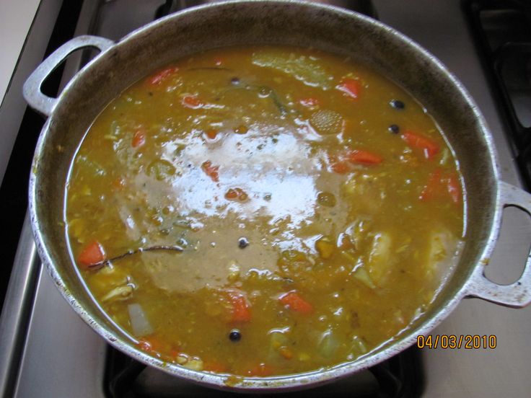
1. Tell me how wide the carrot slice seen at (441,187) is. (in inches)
Roughly 0.8 in.
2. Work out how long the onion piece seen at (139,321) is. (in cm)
Roughly 2.2 cm.
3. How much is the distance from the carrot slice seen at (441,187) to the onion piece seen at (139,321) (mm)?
Roughly 233 mm.
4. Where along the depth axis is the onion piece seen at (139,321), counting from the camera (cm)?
Roughly 50.7 cm.
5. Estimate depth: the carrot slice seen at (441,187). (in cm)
Roughly 55.4 cm.
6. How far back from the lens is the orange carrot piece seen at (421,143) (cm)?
Roughly 57.1 cm.
